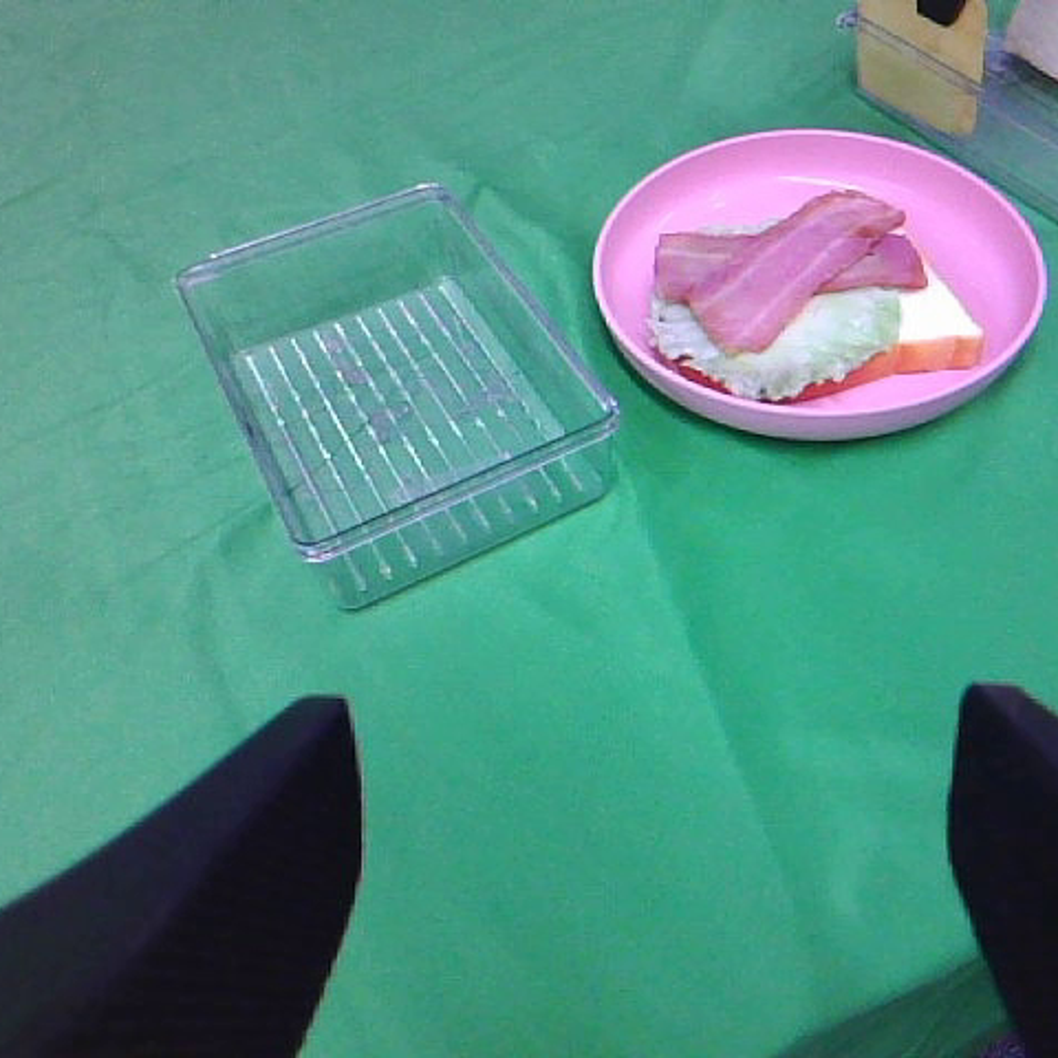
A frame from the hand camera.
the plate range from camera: 579mm.
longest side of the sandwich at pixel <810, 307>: 139mm.
